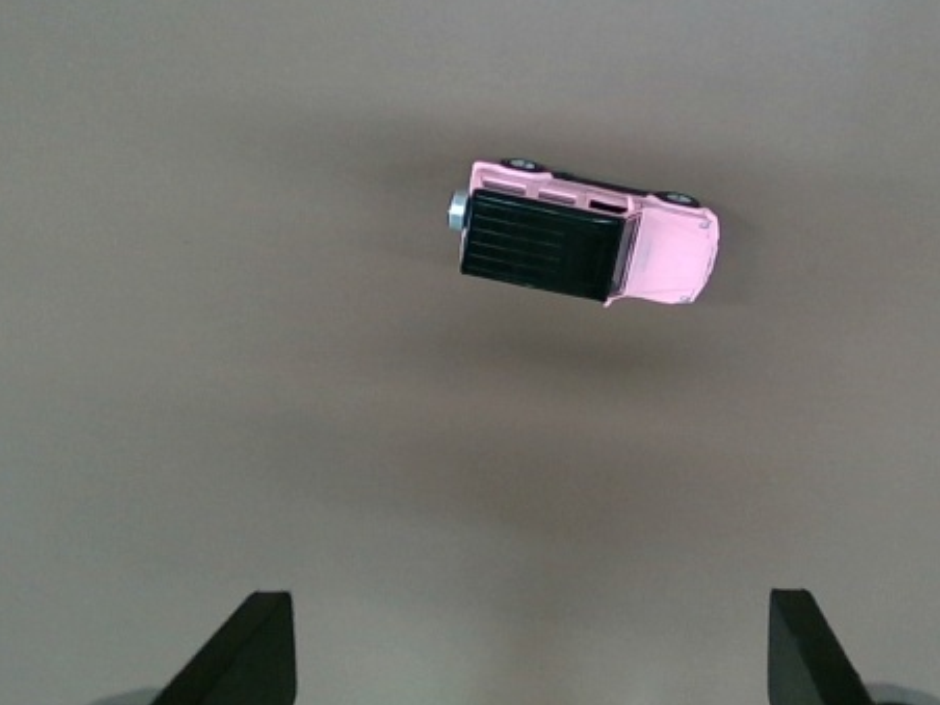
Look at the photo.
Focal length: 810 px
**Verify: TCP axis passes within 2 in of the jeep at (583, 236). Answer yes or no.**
no

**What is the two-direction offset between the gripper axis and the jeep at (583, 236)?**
Shift 0.4 in right and 2.8 in up.

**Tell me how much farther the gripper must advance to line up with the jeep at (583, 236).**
About 8.4 in along the axis.

